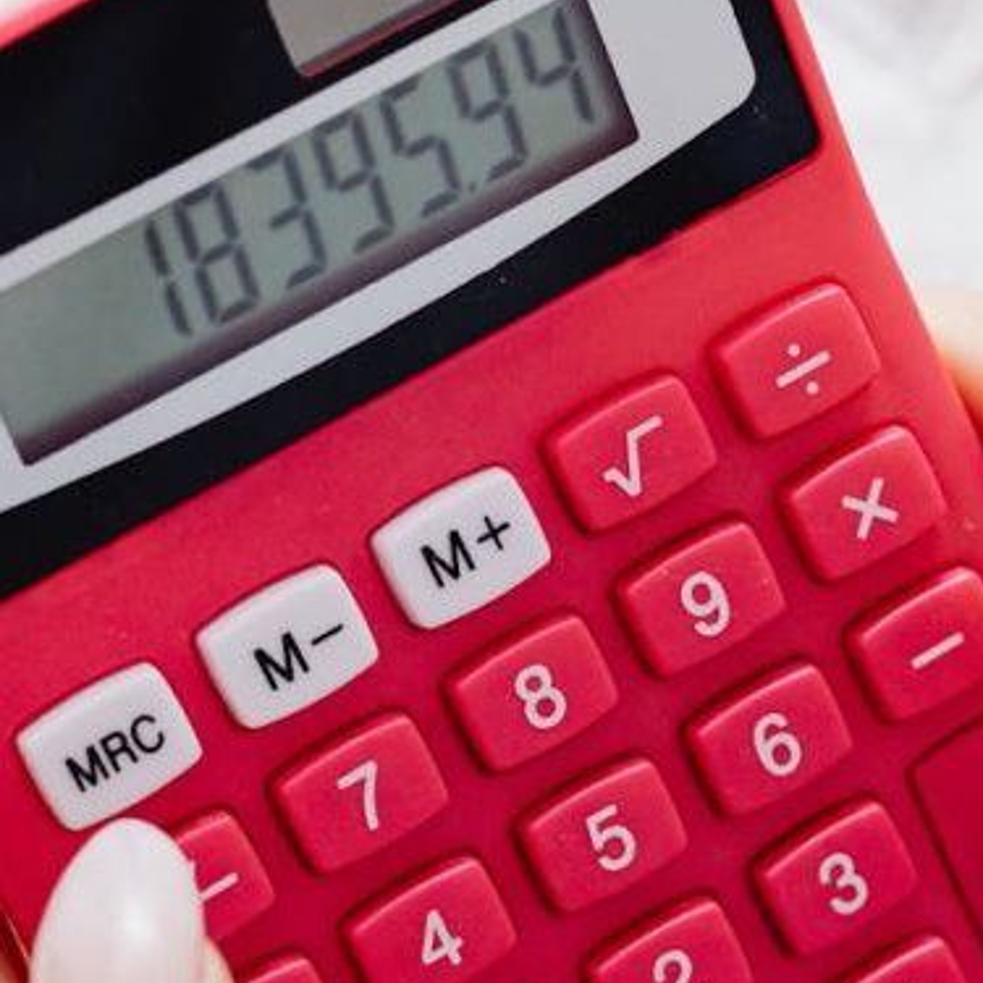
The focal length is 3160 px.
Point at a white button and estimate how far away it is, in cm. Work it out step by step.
Position in the image: (108, 745)
Edge pixels: (40, 787), (179, 706)
Apparent size = sqrt((179 - 40)^2 + (787 - 706)^2) = 161 px
Physical size ≈ 1.2 cm
Distance = focal length * physical size / apparent size = 3160 * 1.2 / 161 = 23.6 cm
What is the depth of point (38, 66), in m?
0.219
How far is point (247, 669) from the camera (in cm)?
23.1
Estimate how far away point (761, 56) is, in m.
0.234
